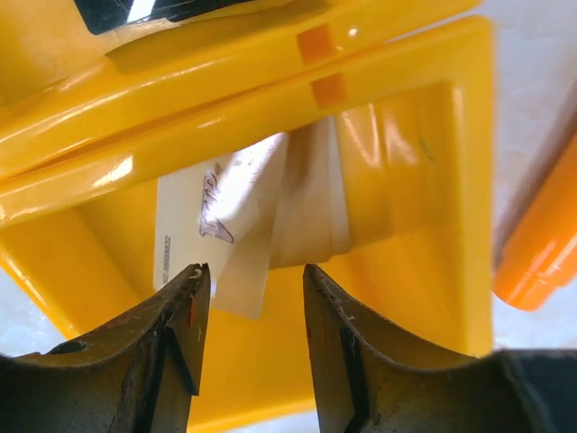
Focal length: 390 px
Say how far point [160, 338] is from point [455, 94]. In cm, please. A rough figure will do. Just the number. 8
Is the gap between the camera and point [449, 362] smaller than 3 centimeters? No.
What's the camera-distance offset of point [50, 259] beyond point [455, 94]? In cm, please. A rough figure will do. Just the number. 7
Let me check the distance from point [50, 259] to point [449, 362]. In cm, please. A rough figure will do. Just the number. 16
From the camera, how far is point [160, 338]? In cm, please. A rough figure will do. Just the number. 8
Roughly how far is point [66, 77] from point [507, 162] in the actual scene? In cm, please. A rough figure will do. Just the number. 20
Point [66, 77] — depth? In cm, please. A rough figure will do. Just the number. 15
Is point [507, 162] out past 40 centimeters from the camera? No.
